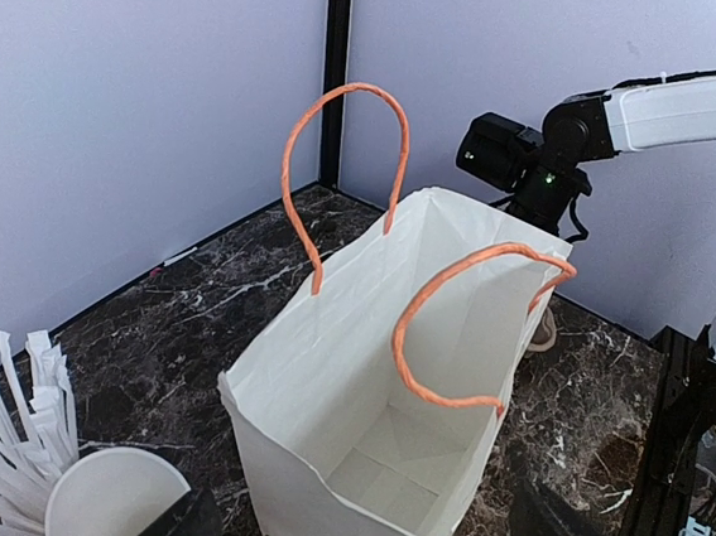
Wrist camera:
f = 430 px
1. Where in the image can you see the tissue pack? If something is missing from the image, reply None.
None
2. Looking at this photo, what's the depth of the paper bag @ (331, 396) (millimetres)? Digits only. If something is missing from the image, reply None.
309
